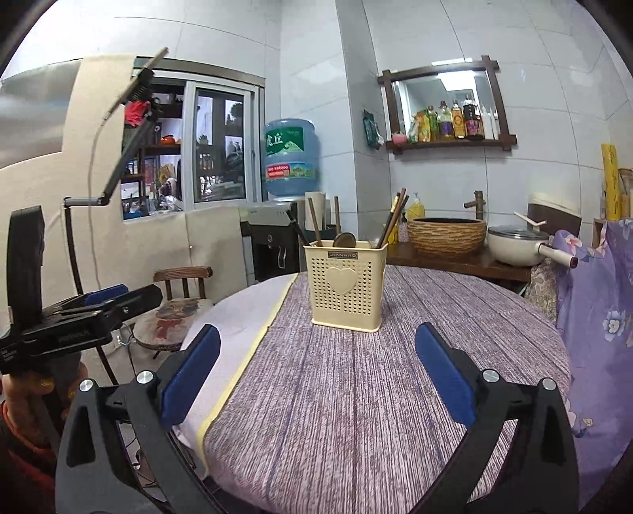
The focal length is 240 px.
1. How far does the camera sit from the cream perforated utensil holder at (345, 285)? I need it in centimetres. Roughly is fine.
42 cm
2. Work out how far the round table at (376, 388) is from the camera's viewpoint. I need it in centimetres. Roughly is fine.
28 cm
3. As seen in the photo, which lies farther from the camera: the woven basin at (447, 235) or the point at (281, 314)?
the woven basin at (447, 235)
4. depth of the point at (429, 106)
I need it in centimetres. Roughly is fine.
105 cm
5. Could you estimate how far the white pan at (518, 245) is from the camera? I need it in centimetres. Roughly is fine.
63 cm
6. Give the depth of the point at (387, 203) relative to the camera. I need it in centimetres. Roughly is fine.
137 cm
